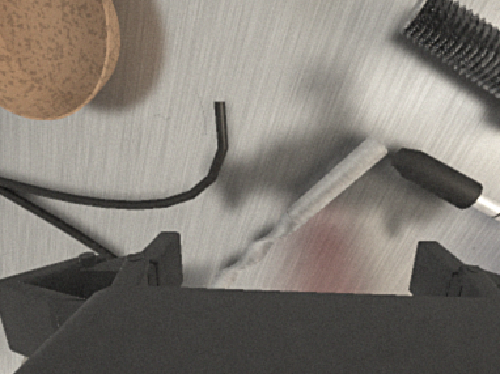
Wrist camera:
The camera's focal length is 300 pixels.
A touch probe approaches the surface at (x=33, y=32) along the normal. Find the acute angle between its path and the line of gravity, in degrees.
0°
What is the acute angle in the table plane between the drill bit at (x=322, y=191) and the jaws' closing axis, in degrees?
48°
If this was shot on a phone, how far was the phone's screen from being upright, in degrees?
68°
